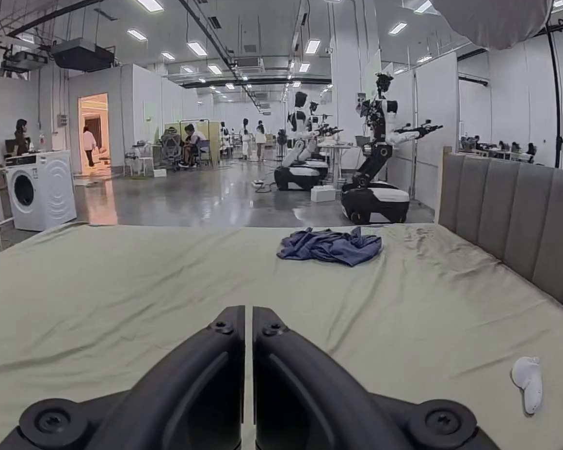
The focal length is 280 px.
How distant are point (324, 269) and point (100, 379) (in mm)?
660

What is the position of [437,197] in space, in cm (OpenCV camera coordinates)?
(78.2, -11.9, 124.5)

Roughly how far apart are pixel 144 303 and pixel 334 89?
6358 millimetres

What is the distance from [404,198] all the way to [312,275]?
2.20 m

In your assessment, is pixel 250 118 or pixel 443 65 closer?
pixel 443 65

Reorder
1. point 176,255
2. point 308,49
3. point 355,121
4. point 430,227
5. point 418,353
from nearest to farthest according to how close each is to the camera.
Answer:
point 418,353 < point 176,255 < point 430,227 < point 355,121 < point 308,49

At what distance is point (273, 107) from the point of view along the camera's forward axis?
7506mm

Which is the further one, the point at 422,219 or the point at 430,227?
the point at 422,219

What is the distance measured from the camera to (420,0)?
17.631 feet

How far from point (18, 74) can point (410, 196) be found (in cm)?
909.2

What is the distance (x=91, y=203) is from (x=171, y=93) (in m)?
4.86

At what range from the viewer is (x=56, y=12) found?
2.88 meters

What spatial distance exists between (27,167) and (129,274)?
8.155 feet

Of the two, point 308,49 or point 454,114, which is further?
point 308,49

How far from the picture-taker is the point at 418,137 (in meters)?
2.41

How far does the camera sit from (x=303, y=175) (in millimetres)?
4174

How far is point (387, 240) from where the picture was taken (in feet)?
3.52

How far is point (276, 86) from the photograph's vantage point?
290.35 inches

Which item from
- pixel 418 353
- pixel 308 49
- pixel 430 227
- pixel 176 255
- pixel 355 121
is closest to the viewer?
pixel 418 353

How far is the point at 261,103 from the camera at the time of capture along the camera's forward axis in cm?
743.7

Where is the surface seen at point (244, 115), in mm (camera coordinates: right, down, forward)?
(-1022, -3141, 7447)

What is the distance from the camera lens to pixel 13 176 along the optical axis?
193.4 centimetres

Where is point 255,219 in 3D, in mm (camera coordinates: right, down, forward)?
(-281, -61, 2970)
